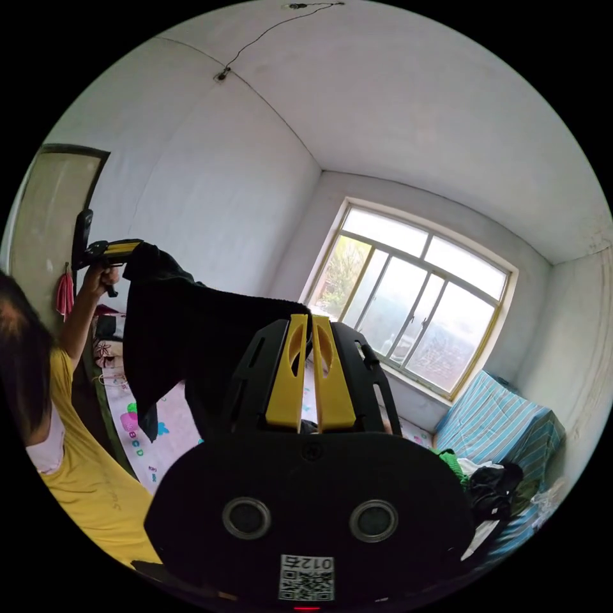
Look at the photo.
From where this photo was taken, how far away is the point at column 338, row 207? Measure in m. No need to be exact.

2.52 m

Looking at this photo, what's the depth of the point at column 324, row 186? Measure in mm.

2618 mm

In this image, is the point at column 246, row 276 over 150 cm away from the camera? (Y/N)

Y

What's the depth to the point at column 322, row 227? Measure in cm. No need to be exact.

266 cm

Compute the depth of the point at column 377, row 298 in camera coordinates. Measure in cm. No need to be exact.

260 cm

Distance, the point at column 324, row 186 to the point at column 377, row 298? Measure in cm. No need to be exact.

208 cm

